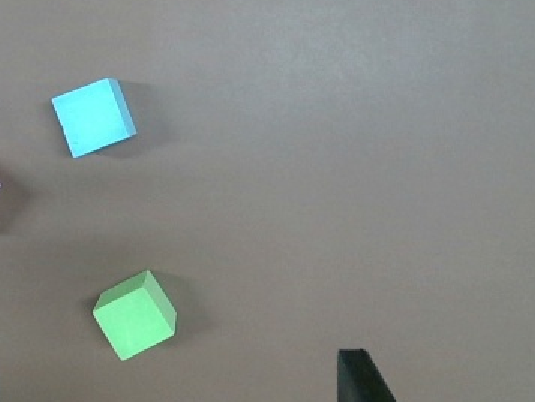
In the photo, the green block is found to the left of the gripper.
